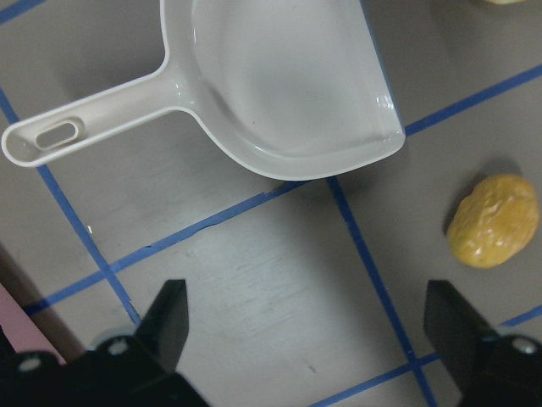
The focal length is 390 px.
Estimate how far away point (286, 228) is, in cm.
38.1
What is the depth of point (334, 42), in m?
0.331
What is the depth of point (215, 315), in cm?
39.4
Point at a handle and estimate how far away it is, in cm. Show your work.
Location: (100, 120)
Endpoints: (82, 99), (97, 141)
Size in the image = √((97 − 82)² + (141 − 99)²) = 45 px
Actual size ≈ 3.4 cm
Depth = focal length × actual size / size in the image = 390 × 3.4 / 45 = 29.5 cm
